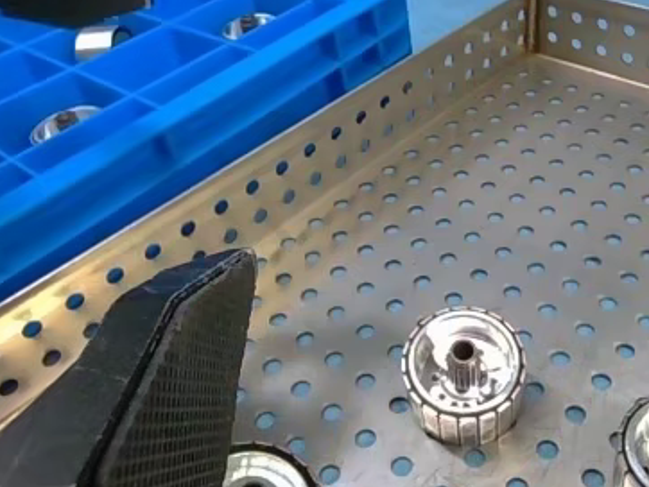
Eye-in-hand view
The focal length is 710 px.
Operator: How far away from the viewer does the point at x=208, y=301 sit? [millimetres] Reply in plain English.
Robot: From where the picture was taken, the point at x=208, y=301 is about 85 mm away.
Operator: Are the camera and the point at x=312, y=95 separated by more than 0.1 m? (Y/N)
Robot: Y
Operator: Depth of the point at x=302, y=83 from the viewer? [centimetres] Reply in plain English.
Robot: Looking through the camera, the point at x=302, y=83 is about 30.0 cm away.
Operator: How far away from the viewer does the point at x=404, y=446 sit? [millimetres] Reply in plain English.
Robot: Along the camera's viewing axis, the point at x=404, y=446 is 205 mm out.
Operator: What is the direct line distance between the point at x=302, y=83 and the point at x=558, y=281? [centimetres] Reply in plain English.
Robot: The distance of the point at x=302, y=83 from the point at x=558, y=281 is about 13.7 cm.
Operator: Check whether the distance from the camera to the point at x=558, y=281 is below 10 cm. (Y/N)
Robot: N
